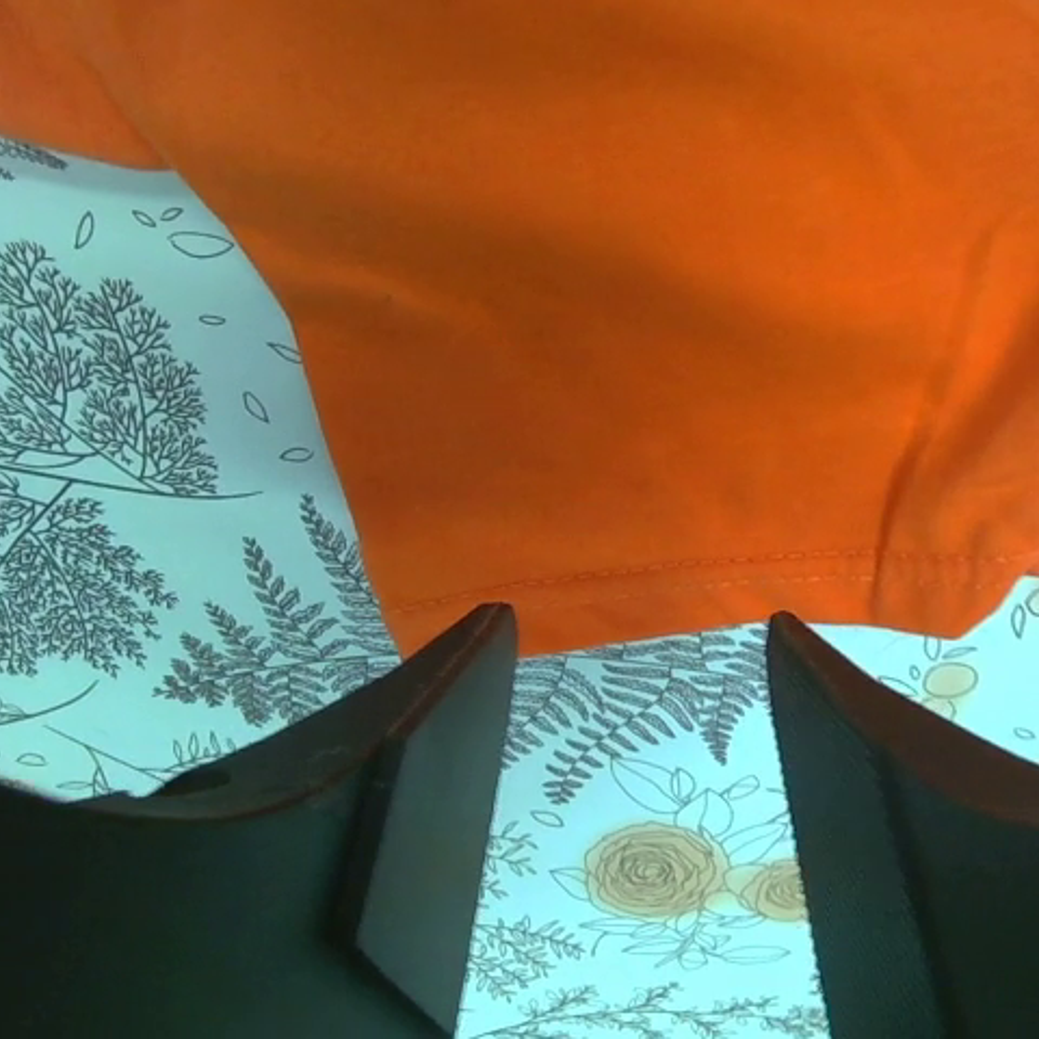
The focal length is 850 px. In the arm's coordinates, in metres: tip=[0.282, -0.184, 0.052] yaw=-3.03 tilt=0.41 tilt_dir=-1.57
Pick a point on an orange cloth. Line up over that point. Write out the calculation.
Orange cloth: pixel (724, 312)
Going straight down, the gripper lands at: (628, 546)
Offset right in the picture ≈ 0.018 m
Offset up in the picture ≈ 0.049 m
Picture right, in the arm's axes = (cos(yaw), sin(yaw)) = (cos(-3.03), sin(-3.03)) = (-0.994, -0.111)
Picture up, in the arm's axes = (-sin(yaw), cos(yaw)) = (0.111, -0.994)
Move = offset right × picture right + offset up × picture up = 0.018 × (-0.994, -0.111) + 0.049 × (0.111, -0.994) = (-0.012, -0.051) m
New position = tip + move = (0.282, -0.184) + (-0.012, -0.051) = (0.270, -0.235) m
Distance to move = √((-0.012)² + (-0.051)²) = 0.052 m
Lined up to begin with (within 0.02 m)? 0.052 ≥ 0.02, so no
